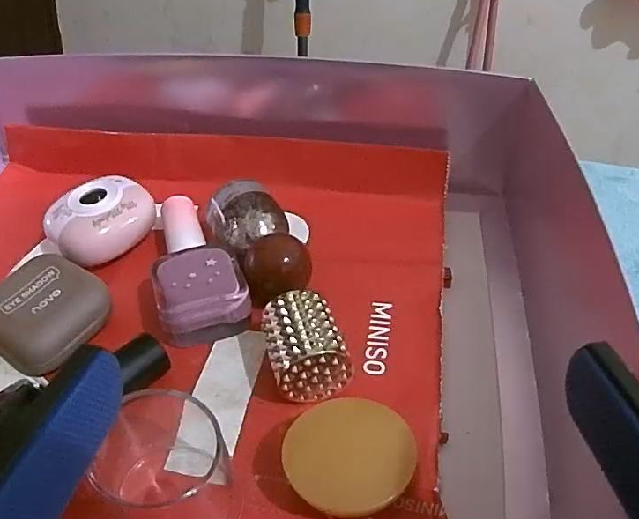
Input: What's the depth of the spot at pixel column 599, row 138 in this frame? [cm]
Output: 115.7 centimetres
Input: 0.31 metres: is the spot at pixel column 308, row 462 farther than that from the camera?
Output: nope
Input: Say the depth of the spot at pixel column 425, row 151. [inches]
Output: 9.7 inches
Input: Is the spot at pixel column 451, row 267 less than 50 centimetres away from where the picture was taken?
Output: yep
